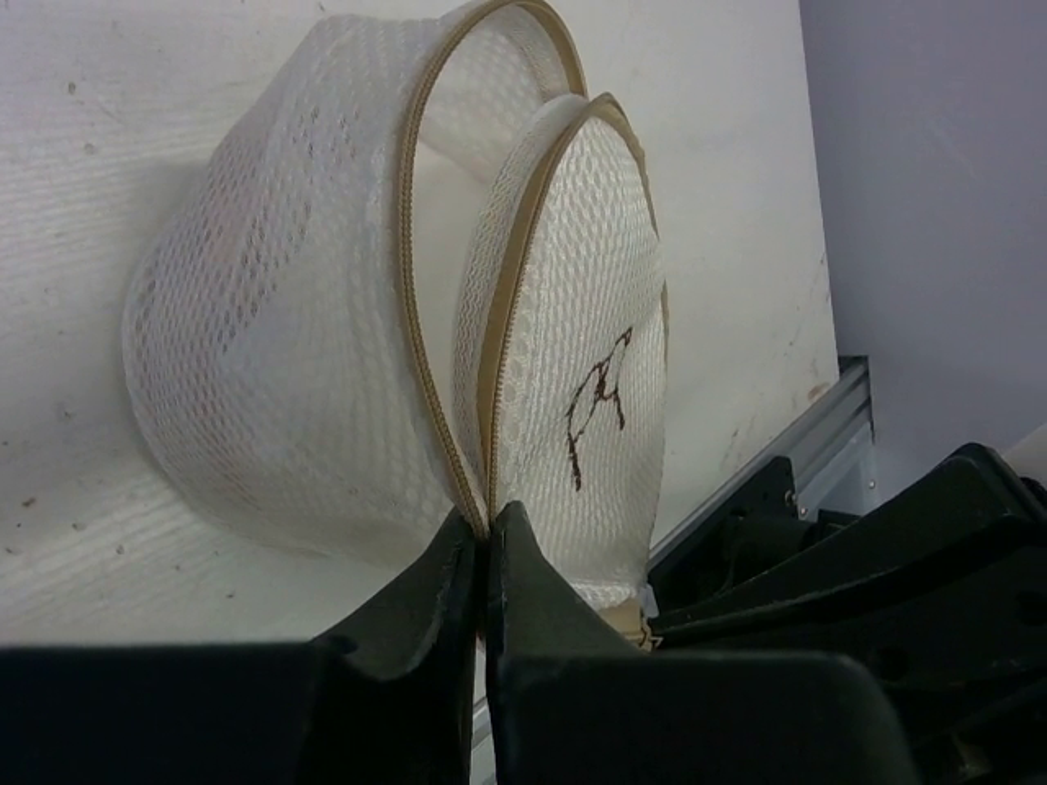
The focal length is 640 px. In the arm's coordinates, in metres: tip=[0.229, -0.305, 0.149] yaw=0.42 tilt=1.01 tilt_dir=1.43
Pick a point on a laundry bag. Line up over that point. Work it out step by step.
Laundry bag: pixel (395, 314)
Going straight down, the gripper lands at: (279, 444)
Gap right in the image: about -0.022 m, ignoring height (the point only appears right of the landing spot because of the viewpoint)
Gap up in the image: about 0.043 m
Image right, in the arm's axes = (cos(yaw), sin(yaw)) = (cos(0.42), sin(0.42)) = (0.913, 0.408)
Image up, in the arm's axes = (-sin(yaw), cos(yaw)) = (-0.408, 0.913)
Move = gap right * image right + gap up * image up = -0.022 * (0.913, 0.408) + 0.043 * (-0.408, 0.913) = (-0.038, 0.030) m
Goal = tip + move = (0.229, -0.305) + (-0.038, 0.030) = (0.191, -0.275) m
Distance to move = sqrt((-0.038)^2 + 0.030^2) = 0.048 m
Lined up before the move (within 0.02 m)? 0.048 >= 0.02, so no
